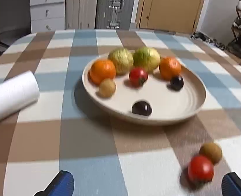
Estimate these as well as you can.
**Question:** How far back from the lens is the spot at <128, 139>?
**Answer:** The distance from the camera to the spot at <128, 139> comes out to 24.4 cm.

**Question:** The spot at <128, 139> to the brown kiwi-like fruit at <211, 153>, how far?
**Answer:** The actual distance between the spot at <128, 139> and the brown kiwi-like fruit at <211, 153> is close to 11.5 cm.

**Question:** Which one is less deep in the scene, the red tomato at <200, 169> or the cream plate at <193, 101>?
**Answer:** Looking at the red tomato at <200, 169> and the cream plate at <193, 101>, the camera sits closer to the red tomato.

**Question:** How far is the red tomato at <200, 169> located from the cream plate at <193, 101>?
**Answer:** In the real scene, the red tomato at <200, 169> and the cream plate at <193, 101> are separated by 16.4 cm, point to point.

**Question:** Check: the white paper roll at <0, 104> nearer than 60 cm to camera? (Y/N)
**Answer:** Y.

